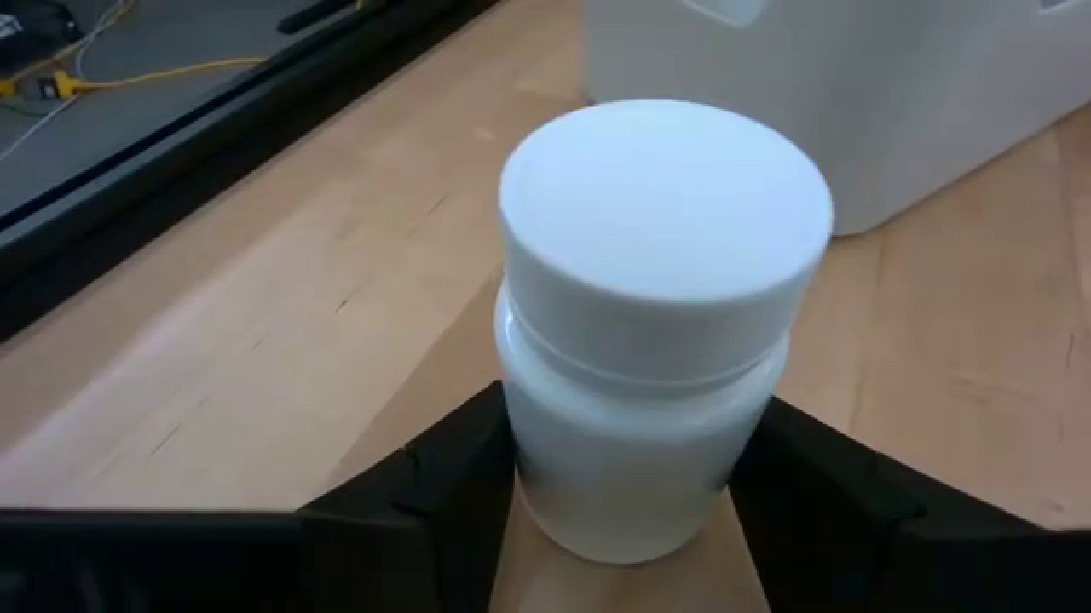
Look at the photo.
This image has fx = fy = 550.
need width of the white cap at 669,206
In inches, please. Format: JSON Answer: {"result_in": 1.3}
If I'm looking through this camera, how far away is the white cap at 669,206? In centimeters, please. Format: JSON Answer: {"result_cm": 5.8}
